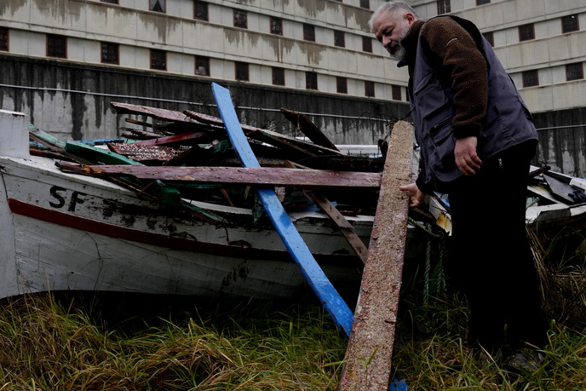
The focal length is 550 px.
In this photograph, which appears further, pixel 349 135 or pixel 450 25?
pixel 349 135

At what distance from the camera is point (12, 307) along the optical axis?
3.82 m

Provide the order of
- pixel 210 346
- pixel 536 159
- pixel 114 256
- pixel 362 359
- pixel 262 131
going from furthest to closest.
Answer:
pixel 536 159 → pixel 262 131 → pixel 114 256 → pixel 210 346 → pixel 362 359

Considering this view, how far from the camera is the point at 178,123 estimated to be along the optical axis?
498 cm

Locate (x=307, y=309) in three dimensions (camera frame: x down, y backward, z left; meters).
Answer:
(0.86, -4.16, -0.12)

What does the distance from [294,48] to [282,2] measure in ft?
8.32

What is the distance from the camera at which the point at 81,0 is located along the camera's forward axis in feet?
81.9

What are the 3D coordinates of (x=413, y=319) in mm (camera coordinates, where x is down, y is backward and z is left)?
(822, -3597, -804)

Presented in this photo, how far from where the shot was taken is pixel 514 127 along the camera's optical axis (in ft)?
8.91

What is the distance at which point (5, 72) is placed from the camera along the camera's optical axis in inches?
852

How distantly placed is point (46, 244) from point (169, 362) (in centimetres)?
132

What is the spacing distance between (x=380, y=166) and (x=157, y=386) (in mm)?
2723

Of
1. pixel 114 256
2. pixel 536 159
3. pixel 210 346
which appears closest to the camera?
pixel 210 346

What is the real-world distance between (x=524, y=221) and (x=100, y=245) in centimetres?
278

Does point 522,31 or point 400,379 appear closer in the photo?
point 400,379

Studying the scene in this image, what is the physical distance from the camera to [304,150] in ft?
17.1

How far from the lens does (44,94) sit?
72.9ft

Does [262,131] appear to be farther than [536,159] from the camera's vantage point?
No

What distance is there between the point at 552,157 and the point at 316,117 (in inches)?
503

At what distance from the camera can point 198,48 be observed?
27403mm

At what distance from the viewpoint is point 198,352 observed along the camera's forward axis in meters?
3.24

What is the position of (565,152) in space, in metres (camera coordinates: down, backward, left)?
(-2.26, -28.11, -14.45)

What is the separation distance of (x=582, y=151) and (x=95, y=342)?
95.8 ft
